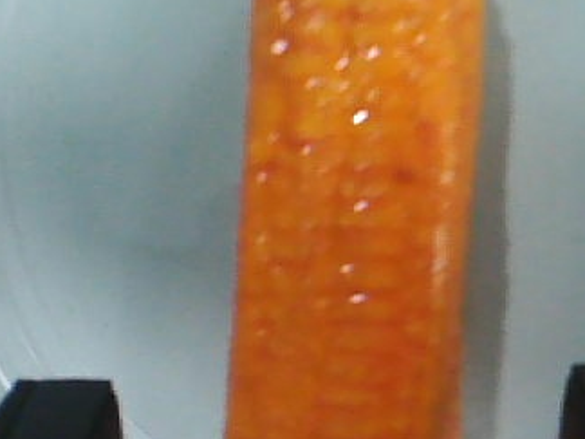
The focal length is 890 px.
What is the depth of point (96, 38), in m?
0.184
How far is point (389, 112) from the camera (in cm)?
13.1
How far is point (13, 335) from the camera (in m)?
0.190
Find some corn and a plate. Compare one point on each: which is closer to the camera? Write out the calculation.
Corn: pixel (352, 235), depth ~ 13.2 cm
Plate: pixel (18, 111), depth ~ 19.0 cm
Depths: 13.2 < 19.0
Closer to the camera: corn
